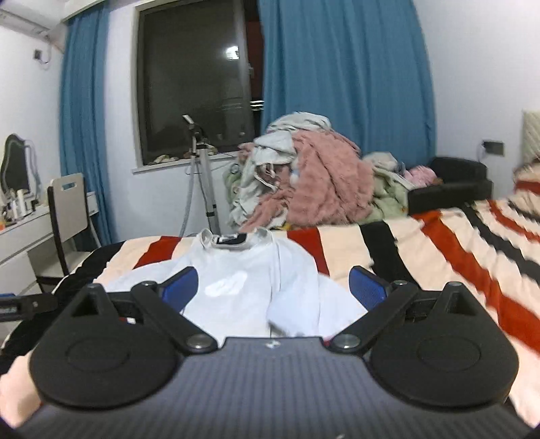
Seen from the camera, the point at (294, 47) lies at a depth of 5 ft.
The distance from the camera to the point at (263, 199) is 4 ft.
A string stretched from the point at (263, 199) to the point at (294, 47) would measure 4 ft.
The camera sees the point at (416, 93) at a depth of 5 ft.
